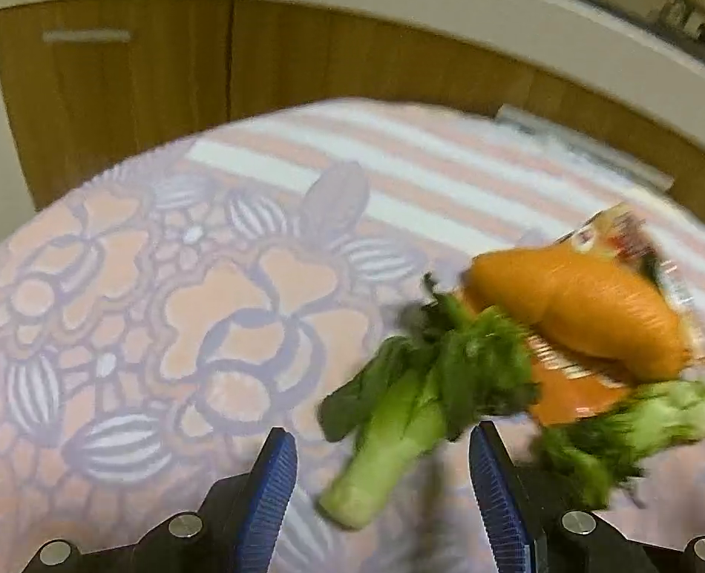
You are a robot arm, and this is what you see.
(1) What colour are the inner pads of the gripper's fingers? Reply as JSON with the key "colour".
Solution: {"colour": "blue"}
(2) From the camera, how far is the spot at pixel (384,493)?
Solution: About 11.9 centimeters
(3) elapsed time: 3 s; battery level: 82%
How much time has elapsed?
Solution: The elapsed time is 3 s.
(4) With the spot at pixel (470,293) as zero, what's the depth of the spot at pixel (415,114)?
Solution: About 10.0 centimeters
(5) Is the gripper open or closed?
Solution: The gripper is open.
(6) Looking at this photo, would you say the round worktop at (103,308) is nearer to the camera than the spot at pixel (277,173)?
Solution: Yes
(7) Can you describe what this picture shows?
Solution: A two-fingered gripper is over a table with a floral and striped cover, near leafy green vegetables, an orange object and a colourful packet, with wooden cabinets behind.
